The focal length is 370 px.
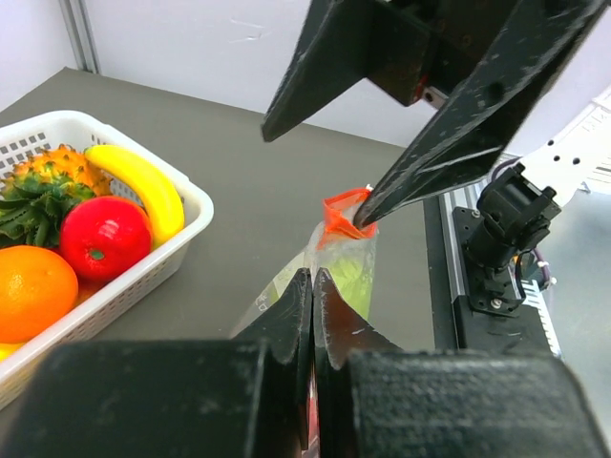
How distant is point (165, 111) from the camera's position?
67.5 centimetres

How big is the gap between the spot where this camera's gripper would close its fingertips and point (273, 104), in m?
0.101

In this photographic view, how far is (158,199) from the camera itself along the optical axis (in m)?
0.379

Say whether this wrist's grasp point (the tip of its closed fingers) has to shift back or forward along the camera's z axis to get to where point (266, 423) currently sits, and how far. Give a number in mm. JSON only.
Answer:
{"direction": "back", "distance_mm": 104}

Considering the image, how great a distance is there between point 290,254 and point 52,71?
1.926ft

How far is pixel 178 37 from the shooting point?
700 mm

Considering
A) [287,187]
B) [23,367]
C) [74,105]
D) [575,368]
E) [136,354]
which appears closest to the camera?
[136,354]

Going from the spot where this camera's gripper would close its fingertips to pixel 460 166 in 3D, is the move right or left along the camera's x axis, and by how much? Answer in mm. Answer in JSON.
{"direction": "right", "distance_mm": 77}

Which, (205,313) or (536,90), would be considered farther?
(205,313)

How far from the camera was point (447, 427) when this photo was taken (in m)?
0.030

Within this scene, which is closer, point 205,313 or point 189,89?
point 205,313

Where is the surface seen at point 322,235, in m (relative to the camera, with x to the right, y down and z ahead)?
(0.005, 0.002, 0.165)

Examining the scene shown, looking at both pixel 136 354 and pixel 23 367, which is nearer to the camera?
pixel 136 354

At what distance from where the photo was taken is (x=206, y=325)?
416 mm

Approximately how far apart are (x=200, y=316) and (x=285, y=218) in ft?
0.632

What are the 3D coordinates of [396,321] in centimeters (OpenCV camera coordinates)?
(10.8, 11.5, 46.7)

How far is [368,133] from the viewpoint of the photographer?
2.555 feet

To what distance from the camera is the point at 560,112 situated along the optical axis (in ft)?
2.346

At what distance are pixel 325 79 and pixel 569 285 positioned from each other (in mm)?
548

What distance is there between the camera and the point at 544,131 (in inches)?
29.42

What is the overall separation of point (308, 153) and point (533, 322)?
0.433 meters

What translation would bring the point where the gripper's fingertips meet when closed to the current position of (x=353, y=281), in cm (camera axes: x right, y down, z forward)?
(1.9, 0.4, 2.2)

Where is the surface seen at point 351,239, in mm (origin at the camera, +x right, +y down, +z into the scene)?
(19, 4, 171)

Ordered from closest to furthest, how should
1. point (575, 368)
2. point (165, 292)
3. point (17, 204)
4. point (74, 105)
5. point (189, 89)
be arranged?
1. point (17, 204)
2. point (165, 292)
3. point (575, 368)
4. point (74, 105)
5. point (189, 89)

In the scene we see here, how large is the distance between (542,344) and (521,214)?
0.568ft

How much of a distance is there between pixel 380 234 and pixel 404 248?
0.041 metres

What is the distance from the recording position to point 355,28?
0.195 m
